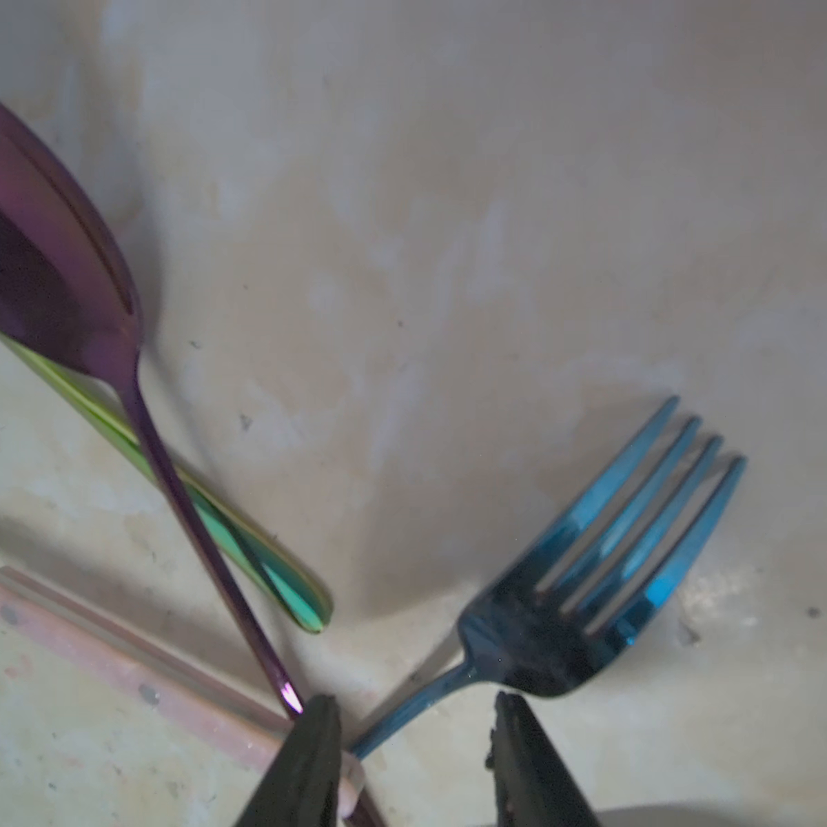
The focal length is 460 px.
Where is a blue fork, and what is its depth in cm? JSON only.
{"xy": [544, 635], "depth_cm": 8.9}
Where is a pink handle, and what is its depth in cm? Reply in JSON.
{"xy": [158, 679], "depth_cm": 12.1}
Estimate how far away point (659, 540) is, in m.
0.081
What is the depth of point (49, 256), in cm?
8.3
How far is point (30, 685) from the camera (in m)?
0.153
